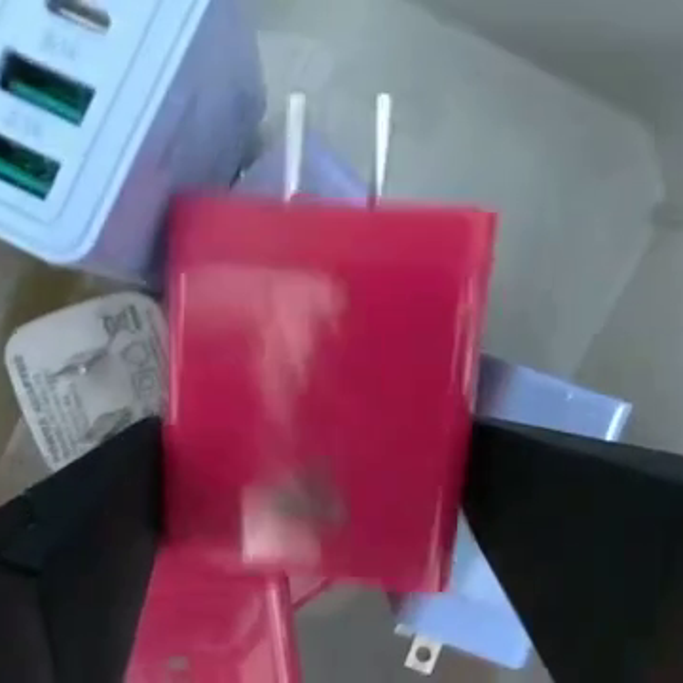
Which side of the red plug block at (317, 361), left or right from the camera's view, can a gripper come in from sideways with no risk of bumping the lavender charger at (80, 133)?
right
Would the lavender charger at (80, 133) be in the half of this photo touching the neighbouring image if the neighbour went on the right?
no
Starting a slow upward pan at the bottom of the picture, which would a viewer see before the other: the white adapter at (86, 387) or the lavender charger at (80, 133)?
the white adapter
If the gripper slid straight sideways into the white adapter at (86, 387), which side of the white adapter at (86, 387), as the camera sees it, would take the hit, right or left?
right
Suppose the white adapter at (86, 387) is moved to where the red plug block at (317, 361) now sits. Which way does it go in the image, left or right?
right
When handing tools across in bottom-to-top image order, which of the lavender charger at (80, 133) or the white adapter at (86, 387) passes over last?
the lavender charger
